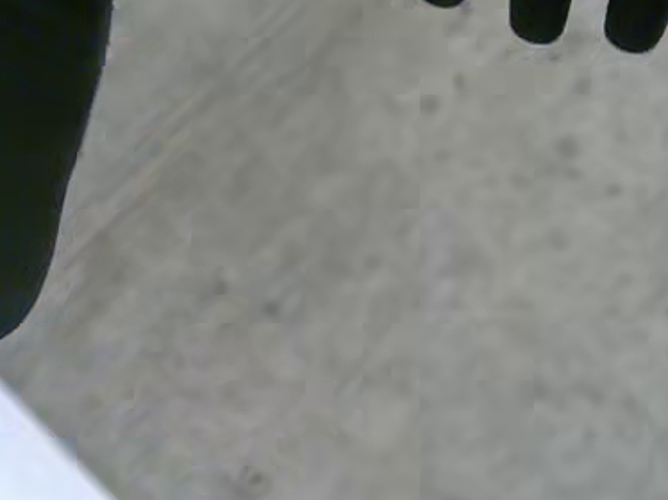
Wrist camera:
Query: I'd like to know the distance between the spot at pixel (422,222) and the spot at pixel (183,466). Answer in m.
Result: Looks like 0.238 metres.
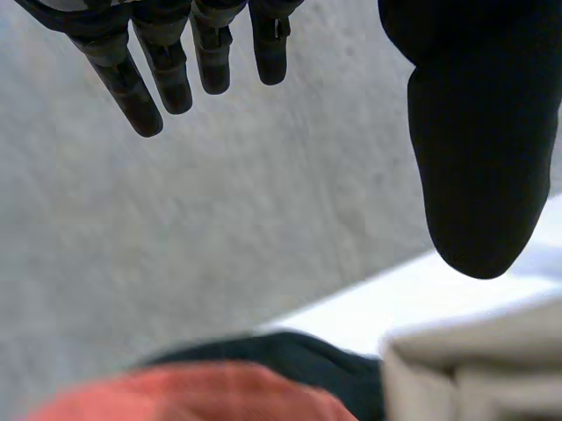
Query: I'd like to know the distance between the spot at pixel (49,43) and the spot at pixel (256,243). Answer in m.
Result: Looks like 0.363 metres.
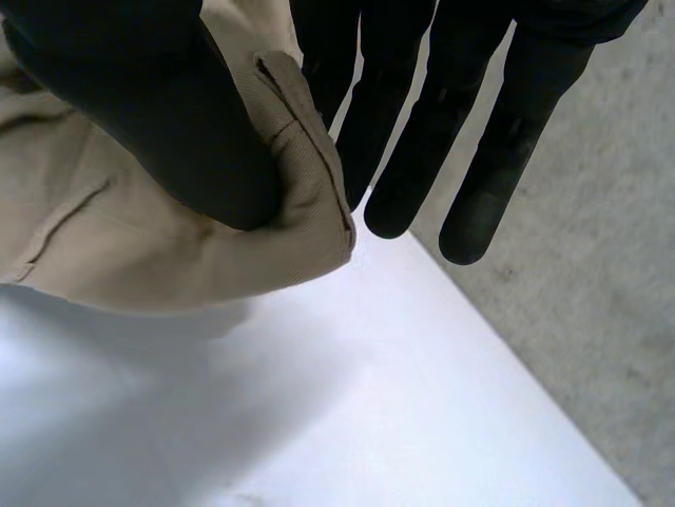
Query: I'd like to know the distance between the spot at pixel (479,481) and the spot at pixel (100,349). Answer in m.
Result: Looks like 0.290 metres.
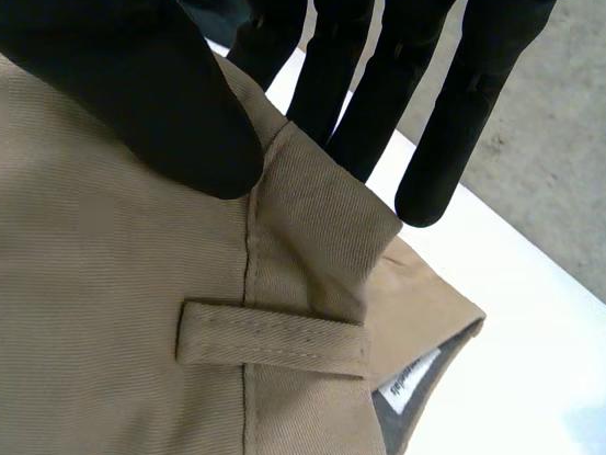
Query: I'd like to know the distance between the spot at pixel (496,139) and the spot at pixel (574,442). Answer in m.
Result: Looks like 0.411 metres.
